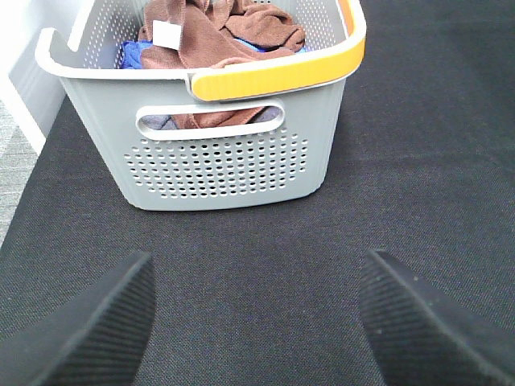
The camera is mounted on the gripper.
Q1. how much distance between gripper fingers and the basket at (216, 169)
Roughly is fine.
A1. 265 mm from the fingertips.

Q2. To center the blue cloth at (133, 55) on the gripper's axis, what sideways and vertical motion is required? Roughly is fine.
A2. Shift 148 mm to the left and 36 mm up.

Q3. displacement to the towel at (194, 56), fingertip origin, gripper axes
Roughly is fine.
A3. The fingertips need to go 68 mm to the left, 37 mm up and 390 mm forward.

Q4. Does the TCP fall short of the blue cloth at (133, 55) after 200 mm along its heading? (Y/N)
A4. Y.

